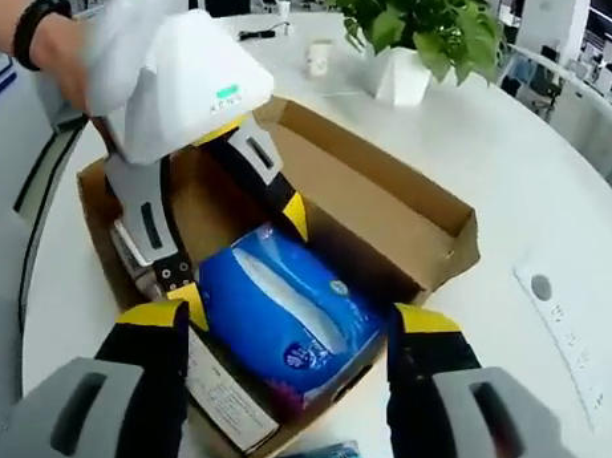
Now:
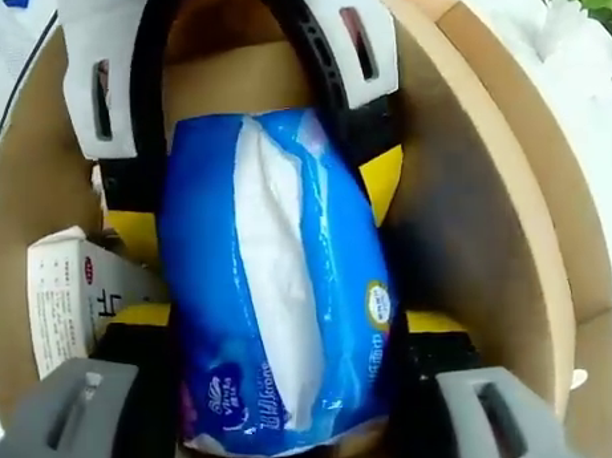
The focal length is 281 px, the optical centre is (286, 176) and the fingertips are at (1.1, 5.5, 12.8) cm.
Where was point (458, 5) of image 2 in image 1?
[289, 105]
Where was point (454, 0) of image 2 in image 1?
[284, 104]
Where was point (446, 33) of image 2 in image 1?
[287, 126]
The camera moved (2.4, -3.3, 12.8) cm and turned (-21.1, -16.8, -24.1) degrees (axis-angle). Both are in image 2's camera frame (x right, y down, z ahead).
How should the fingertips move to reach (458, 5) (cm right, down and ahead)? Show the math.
Match in image 1: (289, 105)
Lens distortion: too large to triangulate
Depth by eye: about 18.0 cm
Right of the camera: about 15.2 cm
Down from the camera: about -15.1 cm
Offset = (right, down, depth) - fingertips = (15.2, -15.1, 18.0) - (1.1, 5.5, 12.8) = (14.1, -20.6, 5.2) cm
Between the fingers? no
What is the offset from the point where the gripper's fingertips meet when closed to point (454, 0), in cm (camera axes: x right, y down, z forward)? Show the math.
Match in image 1: (284, 104)
Lens distortion: too large to triangulate
Depth by eye: about 17.6 cm
Right of the camera: about 14.6 cm
Down from the camera: about -15.3 cm
Offset = (right, down, depth) - fingertips = (14.6, -15.3, 17.6) - (1.1, 5.5, 12.8) = (13.5, -20.8, 4.8) cm
Between the fingers? no
